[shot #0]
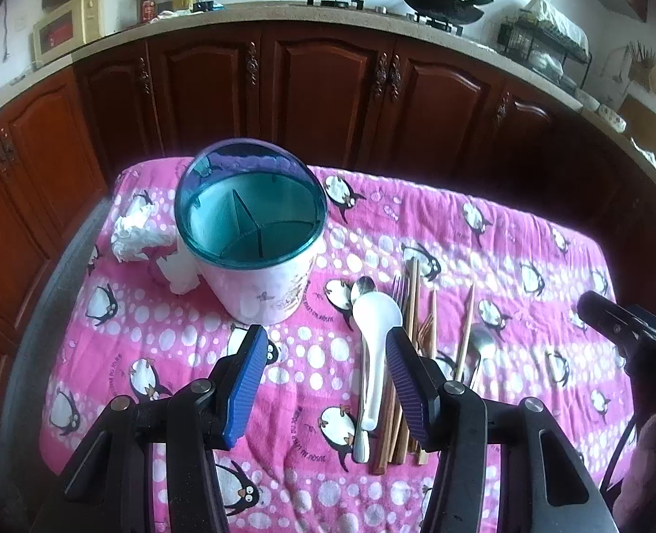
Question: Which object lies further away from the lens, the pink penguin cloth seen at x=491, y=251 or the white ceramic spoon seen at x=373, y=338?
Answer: pink penguin cloth

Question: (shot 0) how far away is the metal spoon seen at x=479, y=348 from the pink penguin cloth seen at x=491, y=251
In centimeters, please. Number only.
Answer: 15.2

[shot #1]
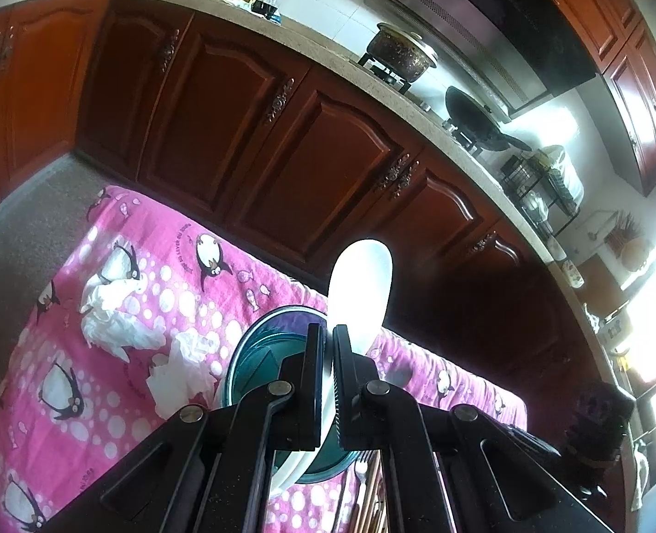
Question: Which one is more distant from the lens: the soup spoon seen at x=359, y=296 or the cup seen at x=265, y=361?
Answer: cup

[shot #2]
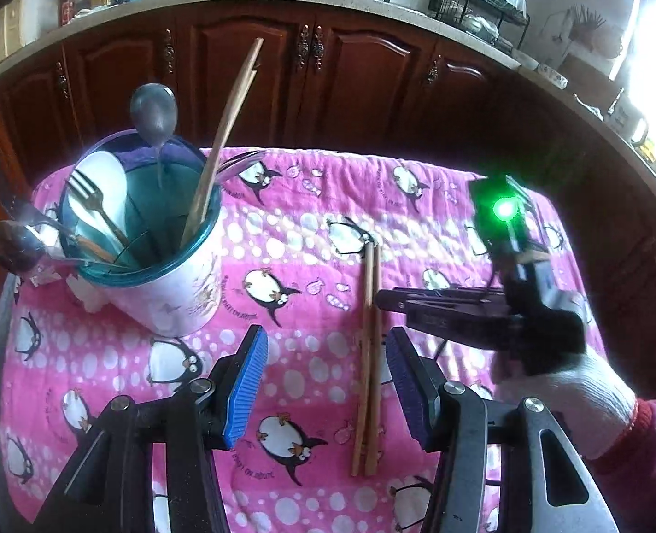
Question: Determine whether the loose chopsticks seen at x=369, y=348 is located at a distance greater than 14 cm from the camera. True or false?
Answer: True

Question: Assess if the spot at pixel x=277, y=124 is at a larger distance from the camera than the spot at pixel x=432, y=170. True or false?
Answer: True

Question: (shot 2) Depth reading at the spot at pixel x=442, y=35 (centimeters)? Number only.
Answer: 63.8

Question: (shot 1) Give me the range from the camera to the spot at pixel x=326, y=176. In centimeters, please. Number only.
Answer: 85.5

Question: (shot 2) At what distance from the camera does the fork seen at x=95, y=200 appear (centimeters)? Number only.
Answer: 15.0

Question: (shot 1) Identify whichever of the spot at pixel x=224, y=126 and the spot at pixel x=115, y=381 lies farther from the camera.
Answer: spot at pixel x=224, y=126

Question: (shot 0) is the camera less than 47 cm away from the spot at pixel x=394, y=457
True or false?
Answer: True

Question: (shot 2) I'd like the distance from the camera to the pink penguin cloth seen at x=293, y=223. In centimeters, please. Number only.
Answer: 31.4

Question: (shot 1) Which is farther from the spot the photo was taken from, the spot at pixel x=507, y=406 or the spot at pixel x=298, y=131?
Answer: spot at pixel x=298, y=131

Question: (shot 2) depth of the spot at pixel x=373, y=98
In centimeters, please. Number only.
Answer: 83.3

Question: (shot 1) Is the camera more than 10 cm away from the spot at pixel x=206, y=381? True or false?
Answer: True

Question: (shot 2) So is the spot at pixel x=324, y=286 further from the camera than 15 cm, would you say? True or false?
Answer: True

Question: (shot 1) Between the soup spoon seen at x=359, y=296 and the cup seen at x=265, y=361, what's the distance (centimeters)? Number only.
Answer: 11.5

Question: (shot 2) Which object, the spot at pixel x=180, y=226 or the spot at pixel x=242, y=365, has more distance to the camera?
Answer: spot at pixel x=180, y=226

